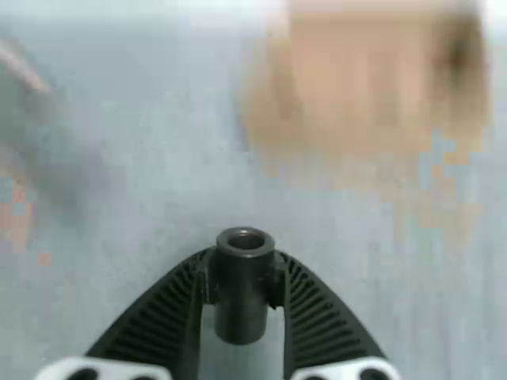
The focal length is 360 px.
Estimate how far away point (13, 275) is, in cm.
23.6
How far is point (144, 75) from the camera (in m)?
0.39
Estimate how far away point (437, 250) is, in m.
0.21
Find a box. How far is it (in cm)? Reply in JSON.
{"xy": [365, 87], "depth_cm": 31.3}
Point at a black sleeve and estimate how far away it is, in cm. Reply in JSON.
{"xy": [242, 294], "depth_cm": 11.3}
